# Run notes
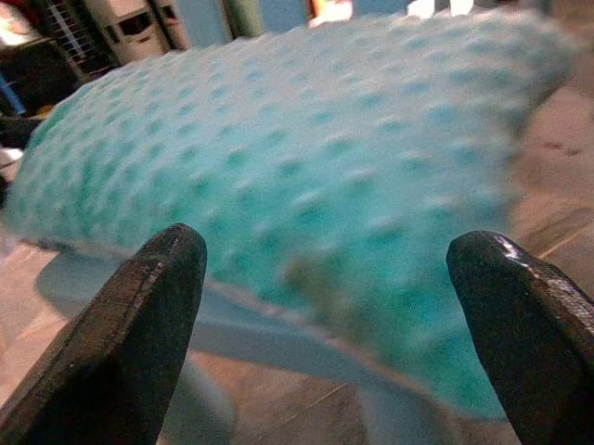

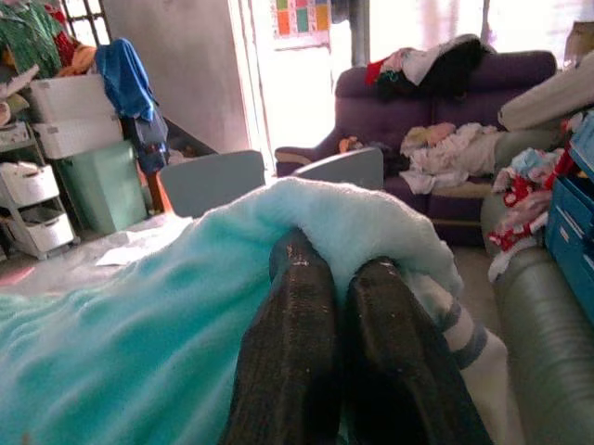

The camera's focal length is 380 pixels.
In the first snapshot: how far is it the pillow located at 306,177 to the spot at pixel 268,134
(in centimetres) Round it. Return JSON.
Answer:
{"estimate_cm": 4}
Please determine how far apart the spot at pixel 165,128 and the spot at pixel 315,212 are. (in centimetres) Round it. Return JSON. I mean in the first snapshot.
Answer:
{"estimate_cm": 12}
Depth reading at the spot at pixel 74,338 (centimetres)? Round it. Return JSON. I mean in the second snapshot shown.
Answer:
{"estimate_cm": 11}
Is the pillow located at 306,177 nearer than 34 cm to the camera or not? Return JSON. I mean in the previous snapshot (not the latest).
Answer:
{"estimate": true}
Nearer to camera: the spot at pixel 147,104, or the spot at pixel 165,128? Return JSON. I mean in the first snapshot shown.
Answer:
{"estimate": "spot at pixel 165,128"}
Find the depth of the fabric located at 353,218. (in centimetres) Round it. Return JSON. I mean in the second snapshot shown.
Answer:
{"estimate_cm": 9}
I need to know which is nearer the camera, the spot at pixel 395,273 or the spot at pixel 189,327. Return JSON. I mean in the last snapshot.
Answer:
{"estimate": "spot at pixel 395,273"}
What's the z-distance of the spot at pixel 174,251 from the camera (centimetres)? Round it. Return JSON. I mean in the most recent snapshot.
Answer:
{"estimate_cm": 12}
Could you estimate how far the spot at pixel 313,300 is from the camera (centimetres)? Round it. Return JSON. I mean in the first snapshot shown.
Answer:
{"estimate_cm": 13}
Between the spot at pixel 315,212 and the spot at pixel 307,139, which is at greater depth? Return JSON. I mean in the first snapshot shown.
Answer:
{"estimate": "spot at pixel 307,139"}
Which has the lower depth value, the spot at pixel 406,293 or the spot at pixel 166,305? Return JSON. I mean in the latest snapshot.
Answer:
{"estimate": "spot at pixel 406,293"}
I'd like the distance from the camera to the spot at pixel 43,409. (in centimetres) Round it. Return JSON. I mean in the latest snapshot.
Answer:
{"estimate_cm": 10}
